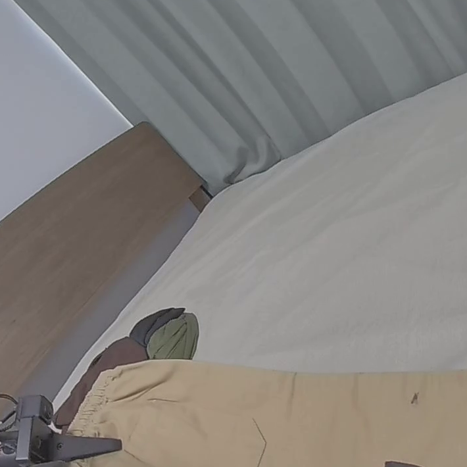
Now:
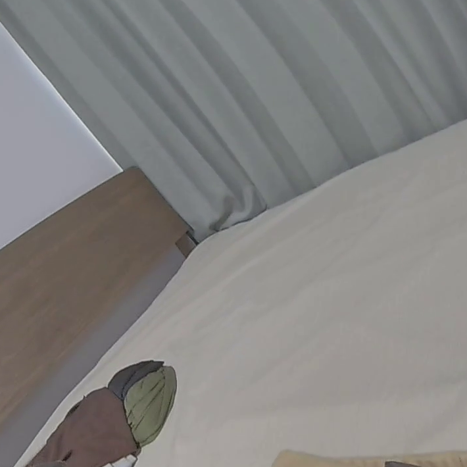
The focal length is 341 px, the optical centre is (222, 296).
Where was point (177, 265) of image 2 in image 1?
[193, 218]
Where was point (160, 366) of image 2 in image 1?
[181, 312]
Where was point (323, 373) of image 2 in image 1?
[349, 306]
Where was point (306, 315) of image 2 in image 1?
[328, 254]
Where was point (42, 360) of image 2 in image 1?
[62, 316]
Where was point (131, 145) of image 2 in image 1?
[141, 100]
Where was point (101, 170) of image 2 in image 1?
[112, 126]
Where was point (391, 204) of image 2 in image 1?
[410, 146]
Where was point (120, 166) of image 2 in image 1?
[131, 122]
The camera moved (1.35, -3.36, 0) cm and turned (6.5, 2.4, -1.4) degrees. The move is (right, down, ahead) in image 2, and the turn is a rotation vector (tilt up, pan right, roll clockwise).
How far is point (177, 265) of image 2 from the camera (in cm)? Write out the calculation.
Same point in image 1: (193, 218)
Lens distortion: small
Corrected for the turn = (193, 218) rotated by (-6.5, -2.4, 1.4) degrees = (181, 257)
Parallax in y = 257 - 265 = -8 px, too small to triangulate
Estimated depth: about 146.4 cm
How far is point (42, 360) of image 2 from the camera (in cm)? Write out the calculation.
Same point in image 1: (62, 316)
Lens distortion: too large to triangulate
Estimated depth: about 97.2 cm
